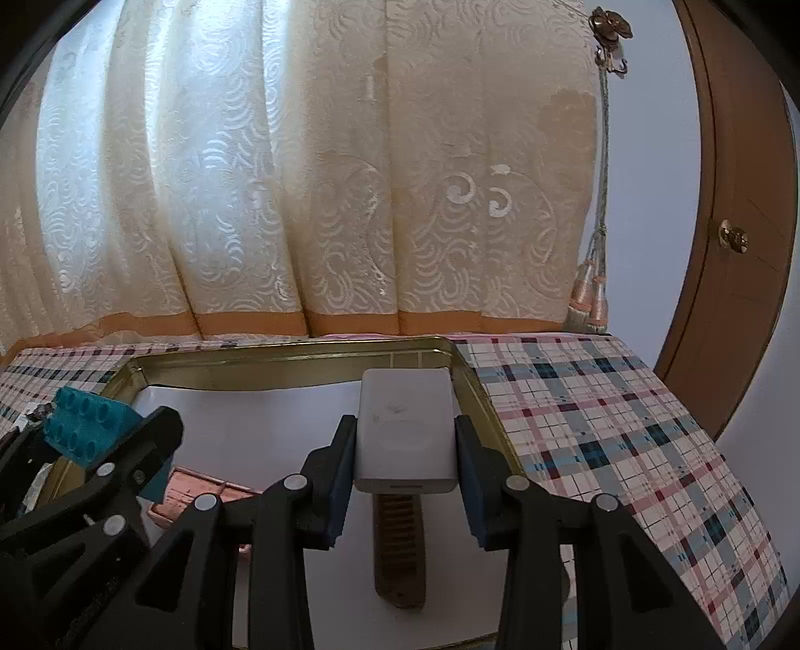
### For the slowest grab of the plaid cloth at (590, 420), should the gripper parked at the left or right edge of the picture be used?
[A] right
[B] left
B

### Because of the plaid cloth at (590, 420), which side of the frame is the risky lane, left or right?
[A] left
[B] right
B

